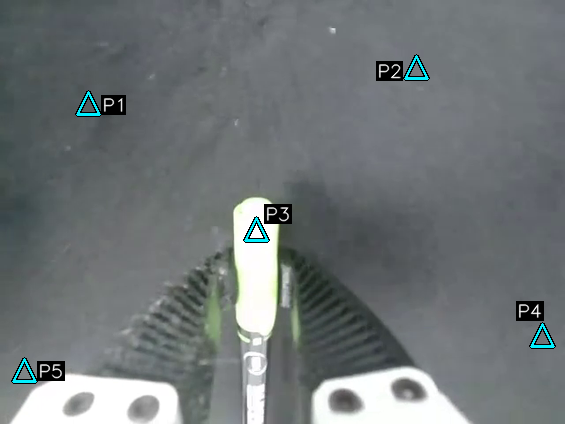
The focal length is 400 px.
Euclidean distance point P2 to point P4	4 in
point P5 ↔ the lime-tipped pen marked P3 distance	5 in
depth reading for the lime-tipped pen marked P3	4 in
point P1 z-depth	5 in
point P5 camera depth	7 in
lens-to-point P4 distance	6 in
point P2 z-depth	4 in
